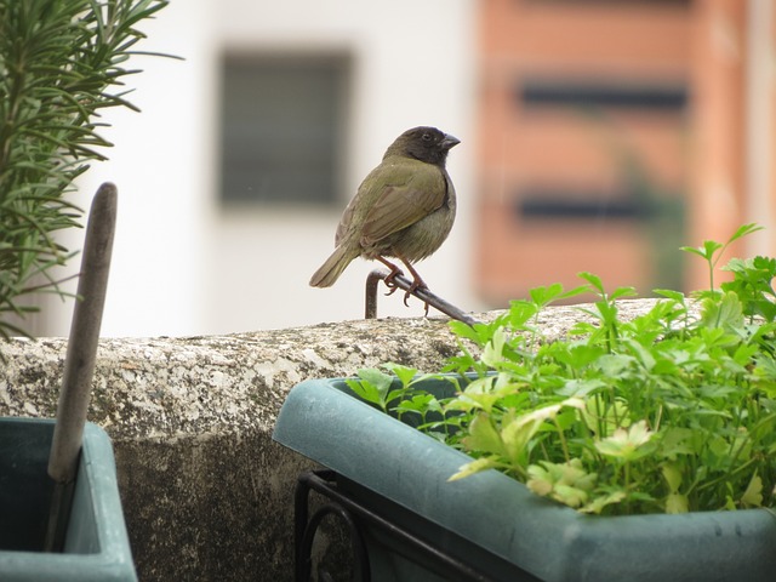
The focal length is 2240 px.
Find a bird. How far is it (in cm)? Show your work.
Location: (398, 209)
Opposite edges: (327, 286), (449, 135)
Span in pixels = √((449 - 327)² + (286 - 135)²) = 194 px
True span ≈ 9.0 cm
Depth = focal length × true span / span in pixels = 2240 × 9.0 / 194 = 103.9 cm
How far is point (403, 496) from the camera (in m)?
0.560
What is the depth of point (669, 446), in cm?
55.1
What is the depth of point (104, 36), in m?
0.573
